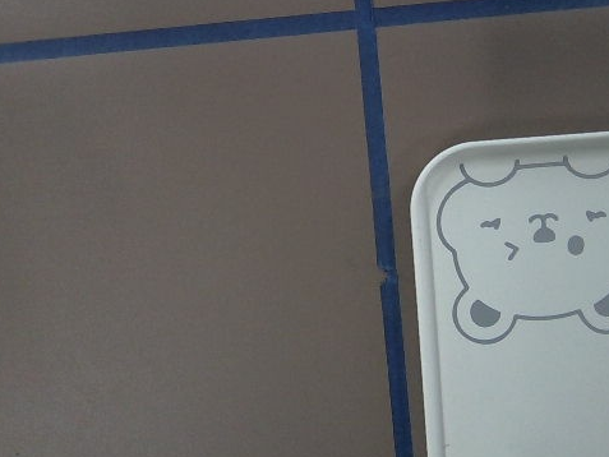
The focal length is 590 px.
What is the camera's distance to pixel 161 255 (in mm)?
329

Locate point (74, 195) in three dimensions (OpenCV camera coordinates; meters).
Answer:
(-0.123, -0.018, 0.327)

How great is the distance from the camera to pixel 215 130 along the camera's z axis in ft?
1.043

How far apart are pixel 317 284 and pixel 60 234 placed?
0.464 ft

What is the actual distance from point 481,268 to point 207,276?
0.149 m

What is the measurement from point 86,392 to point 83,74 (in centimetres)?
17.4

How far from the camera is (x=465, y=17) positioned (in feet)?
0.989

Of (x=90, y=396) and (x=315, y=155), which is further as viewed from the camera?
(x=90, y=396)

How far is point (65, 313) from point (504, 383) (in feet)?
0.801

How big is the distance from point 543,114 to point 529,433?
0.175 meters

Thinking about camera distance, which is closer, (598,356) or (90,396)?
(598,356)

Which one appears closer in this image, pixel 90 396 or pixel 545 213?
pixel 545 213

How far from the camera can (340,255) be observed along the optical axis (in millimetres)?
323

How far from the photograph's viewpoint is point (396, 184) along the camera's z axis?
31.6 cm

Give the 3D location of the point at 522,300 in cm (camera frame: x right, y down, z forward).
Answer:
(11.8, 3.9, 31.8)

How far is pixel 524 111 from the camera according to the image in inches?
12.04

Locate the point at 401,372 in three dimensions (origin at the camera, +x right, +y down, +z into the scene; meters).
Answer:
(0.054, 0.079, 0.330)

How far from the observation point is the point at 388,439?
13.22 inches

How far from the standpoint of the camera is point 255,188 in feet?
1.053

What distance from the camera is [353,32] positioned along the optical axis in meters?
0.306

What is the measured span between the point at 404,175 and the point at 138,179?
14.2 centimetres
